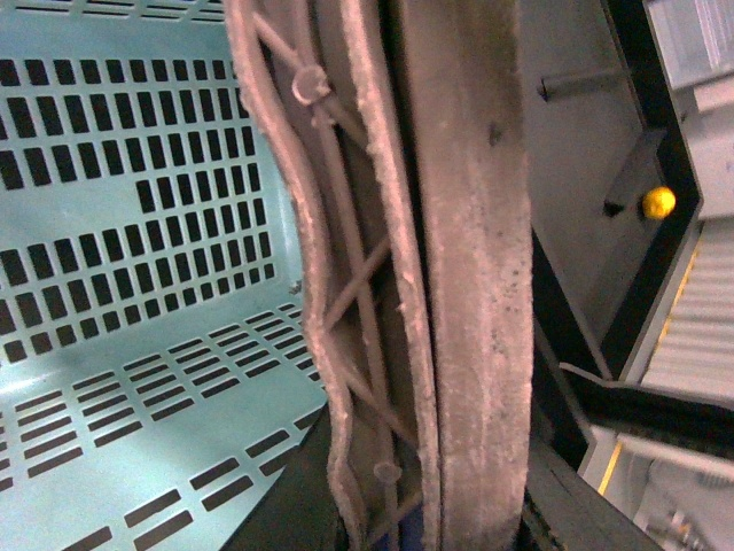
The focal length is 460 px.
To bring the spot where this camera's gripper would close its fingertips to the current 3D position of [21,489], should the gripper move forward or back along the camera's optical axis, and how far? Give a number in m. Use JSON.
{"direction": "forward", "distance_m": 0.122}

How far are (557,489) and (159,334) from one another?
1.012ft

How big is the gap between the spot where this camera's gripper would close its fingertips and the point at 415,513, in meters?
0.033

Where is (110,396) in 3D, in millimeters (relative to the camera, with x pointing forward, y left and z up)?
(276, 156, -70)

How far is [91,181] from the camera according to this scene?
11.11 inches

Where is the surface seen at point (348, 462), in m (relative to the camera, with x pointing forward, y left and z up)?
(0.071, 0.003, -0.028)

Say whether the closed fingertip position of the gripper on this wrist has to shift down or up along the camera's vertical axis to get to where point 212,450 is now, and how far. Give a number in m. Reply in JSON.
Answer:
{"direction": "down", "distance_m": 0.069}

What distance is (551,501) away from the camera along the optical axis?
6.6cm

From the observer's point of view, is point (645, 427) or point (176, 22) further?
point (645, 427)

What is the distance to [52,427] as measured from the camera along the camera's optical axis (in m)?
0.258

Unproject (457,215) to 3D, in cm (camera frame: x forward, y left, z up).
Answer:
(6.6, -1.3, 0.9)

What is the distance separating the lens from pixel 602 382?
835 millimetres

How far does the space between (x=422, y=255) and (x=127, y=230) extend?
290 millimetres

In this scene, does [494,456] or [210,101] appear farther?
[210,101]

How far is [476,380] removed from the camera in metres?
0.068

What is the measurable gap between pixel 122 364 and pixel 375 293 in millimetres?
286

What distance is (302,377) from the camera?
0.953ft

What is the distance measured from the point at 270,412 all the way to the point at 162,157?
0.601ft

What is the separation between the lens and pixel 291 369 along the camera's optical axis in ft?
0.974

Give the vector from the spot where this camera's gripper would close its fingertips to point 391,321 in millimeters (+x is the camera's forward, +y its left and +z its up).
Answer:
(-28, 5, 15)

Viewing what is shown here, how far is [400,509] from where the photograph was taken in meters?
0.072

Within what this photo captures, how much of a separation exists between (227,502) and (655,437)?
810 mm

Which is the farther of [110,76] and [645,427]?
[645,427]

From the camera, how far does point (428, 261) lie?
0.223 feet

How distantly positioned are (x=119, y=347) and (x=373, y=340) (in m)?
0.293

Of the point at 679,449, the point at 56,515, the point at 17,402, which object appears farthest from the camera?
the point at 679,449

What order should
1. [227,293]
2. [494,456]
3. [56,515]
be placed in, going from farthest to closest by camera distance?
[227,293] > [56,515] > [494,456]
